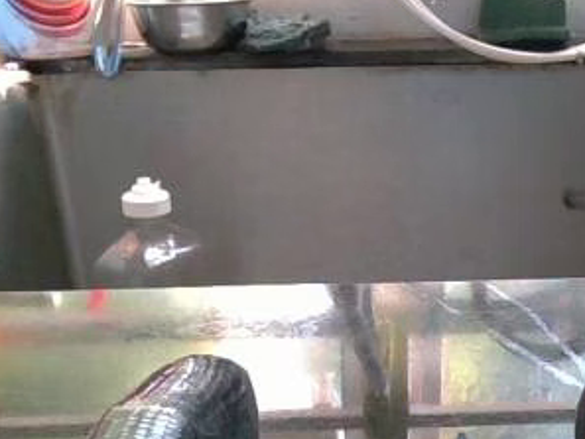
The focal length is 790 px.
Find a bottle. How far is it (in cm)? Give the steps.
Location: (154, 250)
Opposite edges: (125, 232), (192, 259)
Apparent span = sqrt((192 - 125)^2 + (259 - 232)^2) = 72 px
True span: about 4.6 cm
Depth = focal length * true span / apparent span = 790 * 4.6 / 72 = 50.5 cm
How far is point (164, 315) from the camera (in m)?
0.161
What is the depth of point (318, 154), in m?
0.578
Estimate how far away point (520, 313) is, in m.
0.156
